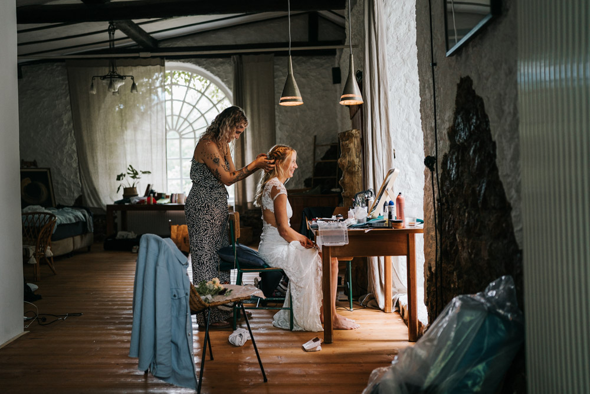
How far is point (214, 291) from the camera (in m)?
2.688
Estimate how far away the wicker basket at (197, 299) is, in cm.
255.5
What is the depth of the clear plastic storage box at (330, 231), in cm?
323.0
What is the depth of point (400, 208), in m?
3.430
